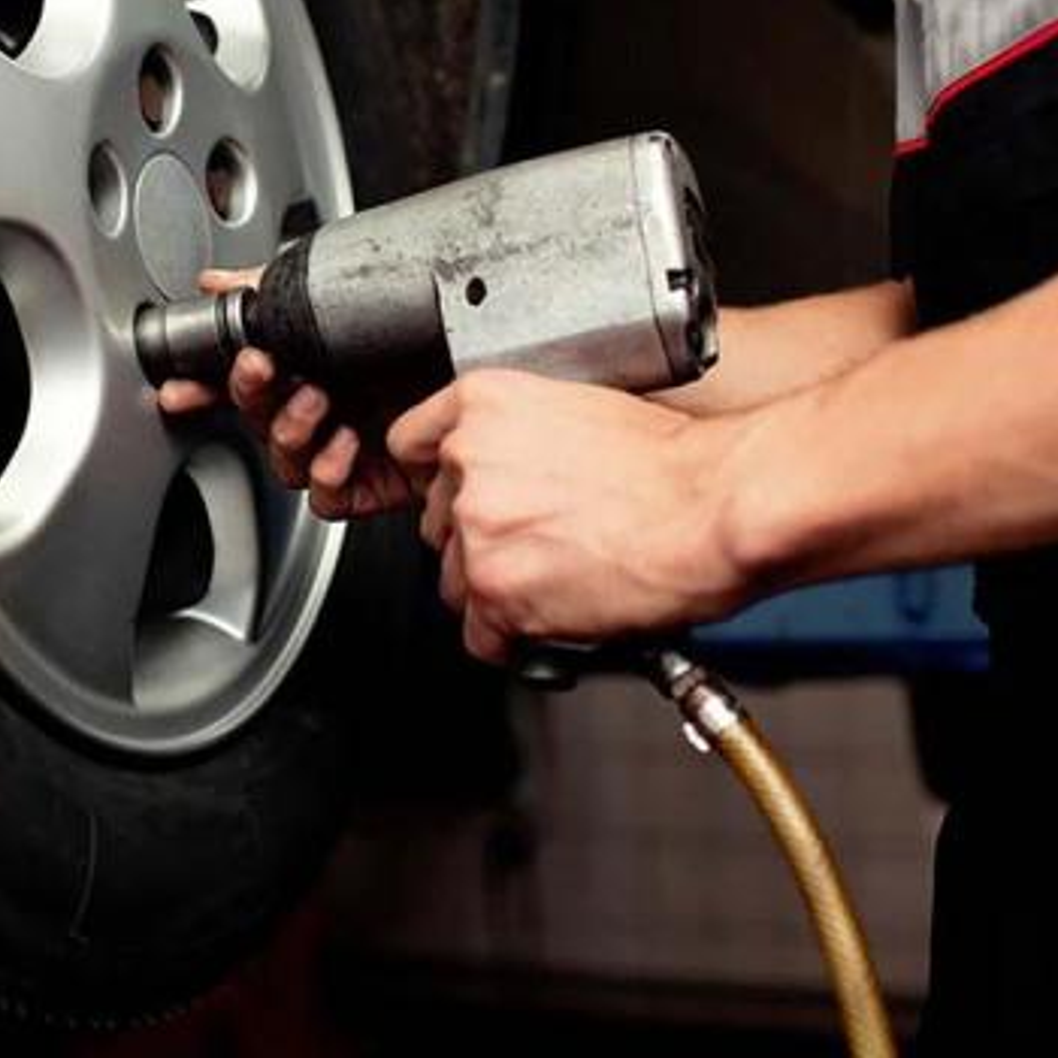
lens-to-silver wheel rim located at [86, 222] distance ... 100.0 cm
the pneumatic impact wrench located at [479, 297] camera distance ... 97.6 cm
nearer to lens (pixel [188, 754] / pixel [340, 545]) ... pixel [188, 754]
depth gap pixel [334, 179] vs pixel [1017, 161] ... 29.3 cm
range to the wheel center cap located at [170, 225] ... 105.9 cm
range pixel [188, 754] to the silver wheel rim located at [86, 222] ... 21.3 cm
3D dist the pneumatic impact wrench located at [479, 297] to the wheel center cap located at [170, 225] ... 14.6 cm
